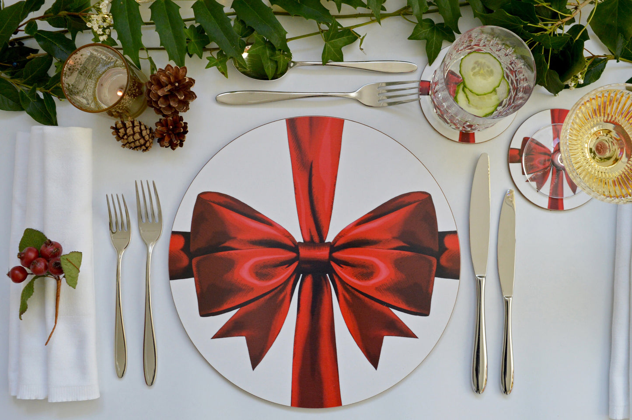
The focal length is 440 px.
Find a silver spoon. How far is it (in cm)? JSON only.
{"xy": [368, 66], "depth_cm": 44.8}
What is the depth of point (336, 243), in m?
0.44
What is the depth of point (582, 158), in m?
0.40
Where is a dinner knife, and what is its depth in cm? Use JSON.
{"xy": [479, 262], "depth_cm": 44.0}
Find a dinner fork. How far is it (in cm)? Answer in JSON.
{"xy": [359, 95], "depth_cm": 44.8}
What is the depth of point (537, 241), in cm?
45.2
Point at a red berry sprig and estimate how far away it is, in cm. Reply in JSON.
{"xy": [44, 266], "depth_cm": 40.6}
